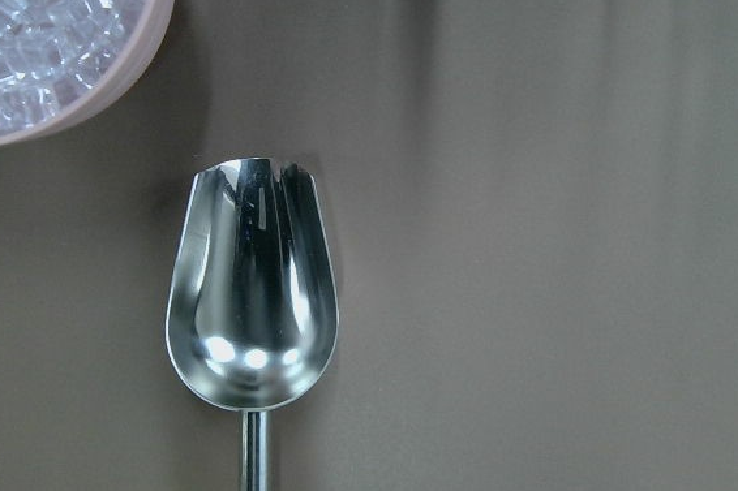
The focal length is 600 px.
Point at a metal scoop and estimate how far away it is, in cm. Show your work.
Position in the image: (253, 314)
Opposite edges: (170, 355), (318, 377)
Apparent size = √((318 - 170)² + (377 - 355)²) = 150 px
Actual size ≈ 8.3 cm
Depth = focal length · actual size / apparent size = 600 · 8.3 / 150 = 33.2 cm
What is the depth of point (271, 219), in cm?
35.2
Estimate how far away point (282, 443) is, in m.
0.385
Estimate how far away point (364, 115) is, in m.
0.366
